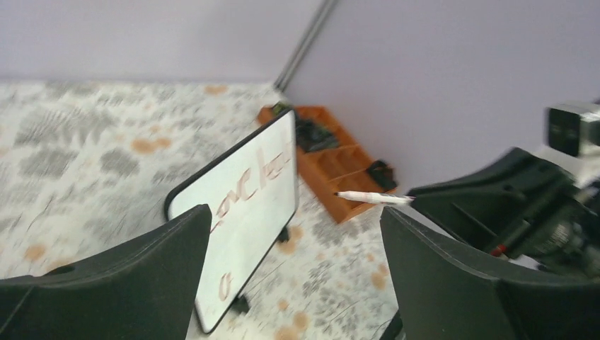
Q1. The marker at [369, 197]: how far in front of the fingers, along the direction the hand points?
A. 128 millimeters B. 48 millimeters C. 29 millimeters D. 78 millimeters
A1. D

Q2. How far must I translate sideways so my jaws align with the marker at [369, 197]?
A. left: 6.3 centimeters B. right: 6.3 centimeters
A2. B

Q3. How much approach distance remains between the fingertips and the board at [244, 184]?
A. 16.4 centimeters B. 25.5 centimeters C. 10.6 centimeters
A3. A

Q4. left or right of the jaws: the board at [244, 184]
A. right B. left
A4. B

